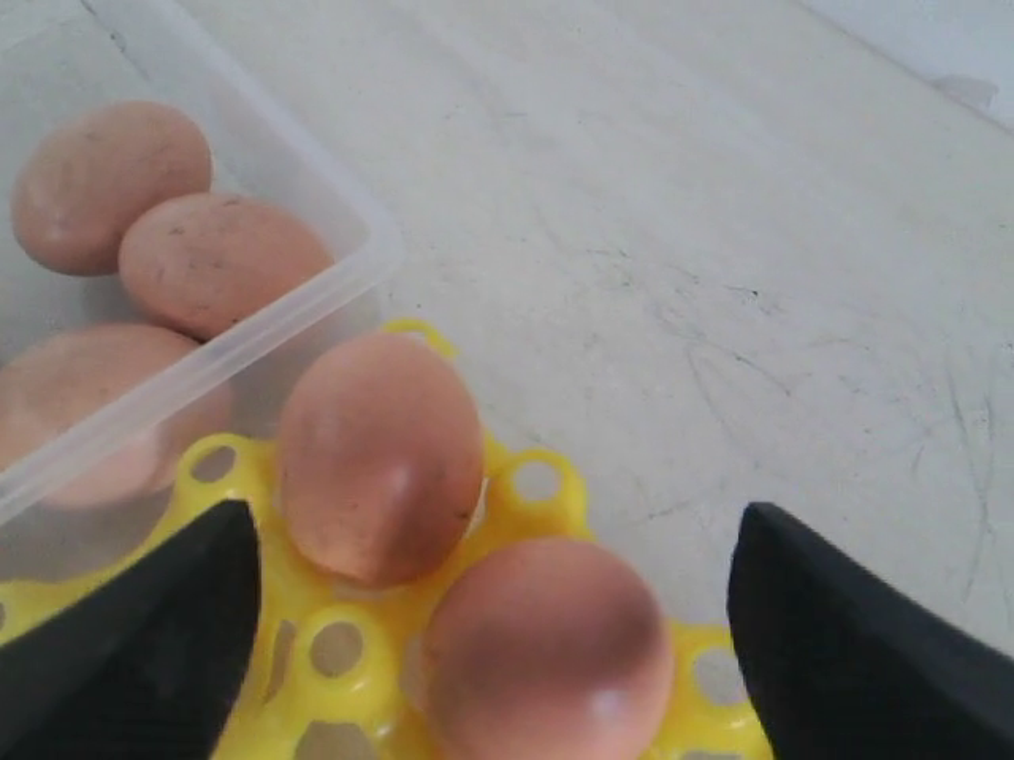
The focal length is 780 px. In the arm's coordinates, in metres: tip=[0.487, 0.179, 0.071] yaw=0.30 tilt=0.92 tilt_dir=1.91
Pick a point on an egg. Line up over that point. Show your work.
Egg: pixel (547, 649)
Spot straight below the gripper: (502, 571)
Offset right in the image ≈ 0.007 m
Offset up in the image ≈ -0.012 m
Image right, in the arm's axes = (cos(yaw), sin(yaw)) = (cos(0.30), sin(0.30)) = (0.955, 0.296)
Image up, in the arm's axes = (-sin(yaw), cos(yaw)) = (-0.296, 0.955)
Move = offset right × image right + offset up × image up = 0.007 × (0.955, 0.296) + (-0.012) × (-0.296, 0.955) = (0.010, -0.009) m
Target = tip + move = (0.487, 0.179) + (0.010, -0.009) = (0.497, 0.170) m
Length of the move = √(0.010² + (-0.009)²) = 0.013 m
Lined up before moving (within 0.02 m)? 0.013 < 0.02, so yes
